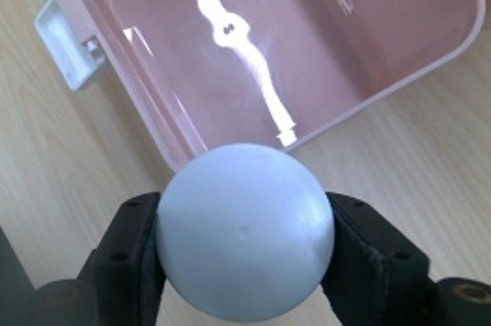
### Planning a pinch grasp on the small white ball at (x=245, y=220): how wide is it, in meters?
Around 0.040 m, I'd say.

